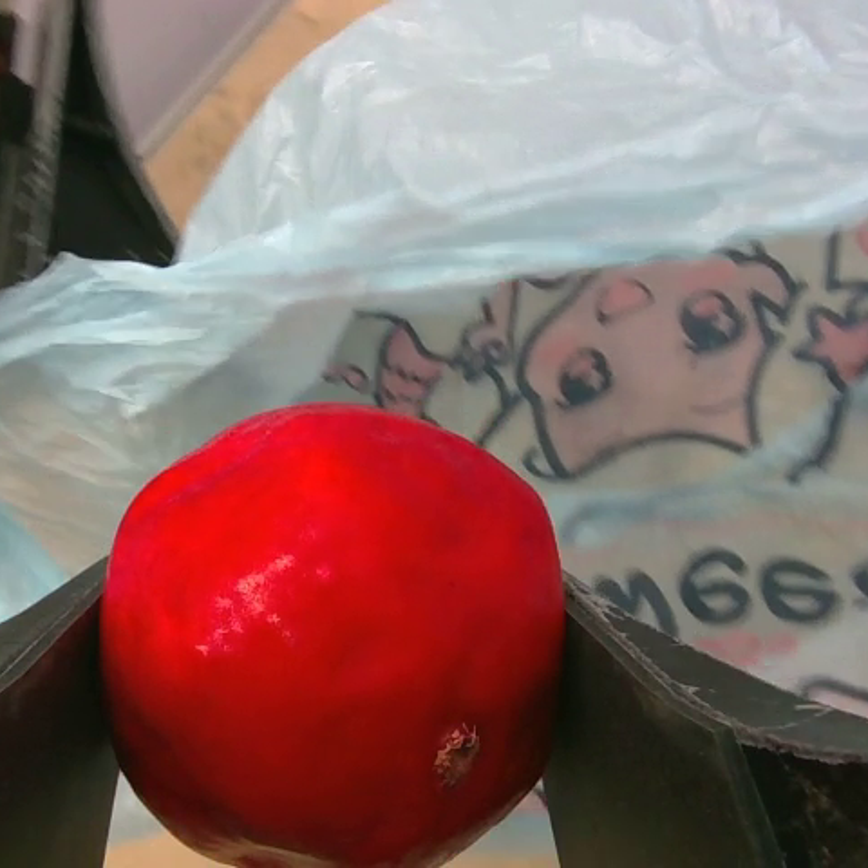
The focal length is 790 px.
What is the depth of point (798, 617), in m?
0.242
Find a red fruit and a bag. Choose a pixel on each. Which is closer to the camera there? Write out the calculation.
Red fruit: at (333, 604), depth ≈ 8.9 cm
Bag: at (760, 344), depth ≈ 27.6 cm
Depths: 8.9 < 27.6
Closer to the camera: red fruit
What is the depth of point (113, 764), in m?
0.120
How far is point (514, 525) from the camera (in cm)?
10.3
